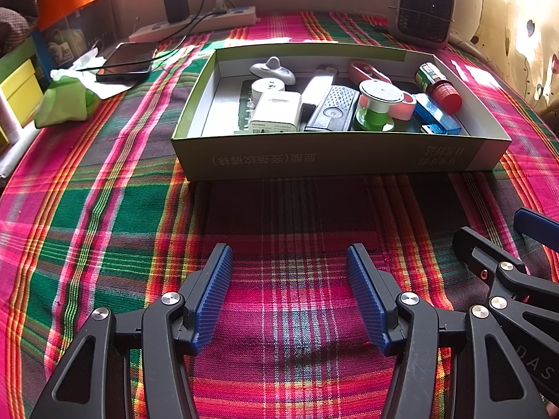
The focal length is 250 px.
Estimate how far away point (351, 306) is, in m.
0.109
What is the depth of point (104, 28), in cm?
40.5
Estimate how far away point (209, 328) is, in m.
0.077
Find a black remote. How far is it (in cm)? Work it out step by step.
Position in the image: (334, 113)
Edges: (318, 106), (353, 117)
Size in pixels = √((353 - 318)² + (117 - 106)²) = 37 px
Actual size ≈ 2.5 cm
Distance from the camera = focal length × actual size / size in pixels = 250 × 2.5 / 37 = 16.9 cm
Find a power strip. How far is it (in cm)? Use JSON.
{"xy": [239, 16], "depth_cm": 37.9}
